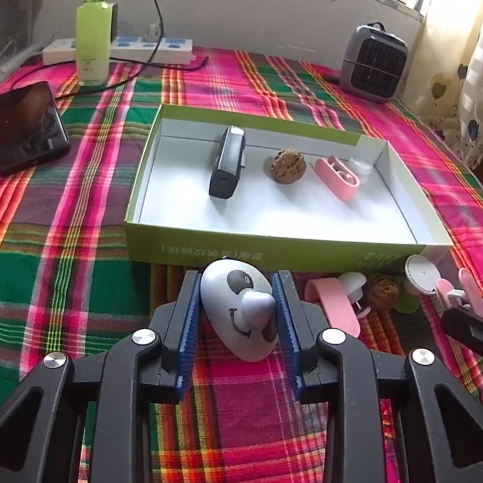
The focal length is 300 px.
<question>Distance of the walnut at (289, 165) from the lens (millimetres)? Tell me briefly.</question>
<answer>Close to 243 mm.</answer>
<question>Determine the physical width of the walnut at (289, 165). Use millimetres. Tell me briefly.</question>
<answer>Just about 27 mm.</answer>
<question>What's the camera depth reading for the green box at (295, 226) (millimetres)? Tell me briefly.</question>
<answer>224 mm from the camera.</answer>
